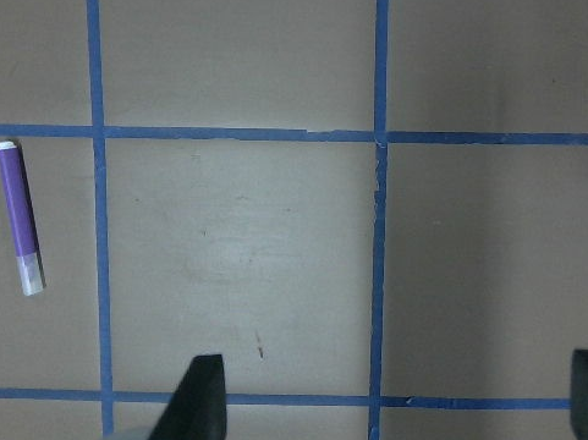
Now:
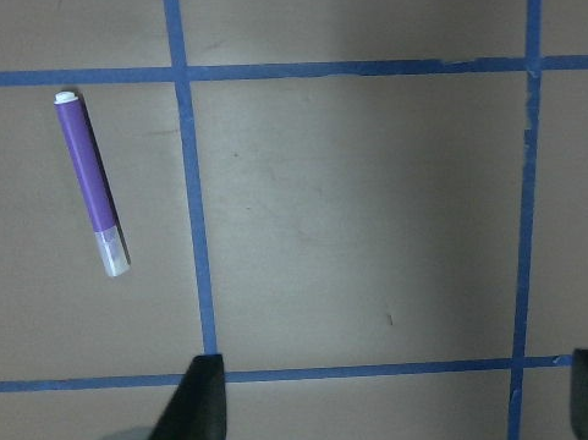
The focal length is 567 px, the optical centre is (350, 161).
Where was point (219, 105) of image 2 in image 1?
[126, 158]
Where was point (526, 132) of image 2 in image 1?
[376, 193]
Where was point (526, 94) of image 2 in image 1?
[375, 161]
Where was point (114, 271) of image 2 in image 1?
[29, 292]
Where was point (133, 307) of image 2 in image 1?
[44, 325]
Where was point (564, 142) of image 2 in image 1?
[408, 203]
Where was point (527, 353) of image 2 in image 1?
[382, 393]
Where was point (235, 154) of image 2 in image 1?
[137, 198]
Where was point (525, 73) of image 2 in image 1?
[373, 144]
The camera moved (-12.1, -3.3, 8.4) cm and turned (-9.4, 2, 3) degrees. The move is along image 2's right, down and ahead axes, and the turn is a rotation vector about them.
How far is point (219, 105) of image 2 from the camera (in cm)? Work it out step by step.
Match in image 1: (126, 158)
Lens distortion: small
Without the rotation = (126, 158) rotated by (9.4, -2, -3) degrees = (97, 76)
Shift in x = 97 - 219 = -122 px
Pixels from centre = 97 - 350 = -253 px
Depth = (focal length × move right - pixels from centre × move ahead) / shift = (567 × (-12.1) - (-253) × 8.4) / (-122) = (-6860.7 - (-2125.2)) / (-122) = -4735.5 / (-122) = 38.8 cm
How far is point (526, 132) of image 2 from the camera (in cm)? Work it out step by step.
Match in image 1: (376, 193)
Lens distortion: small
Without the rotation = (376, 193) rotated by (9.4, -2, -3) degrees = (355, 99)
Shift in x = 355 - 526 = -171 px
Pixels from centre = 355 - 350 = 5 px
Depth = (focal length × move right - pixels from centre × move ahead) / shift = (567 × (-12.1) - 5 × 8.4) / (-171) = (-6860.7 - 42) / (-171) = -6902.7 / (-171) = 40.4 cm
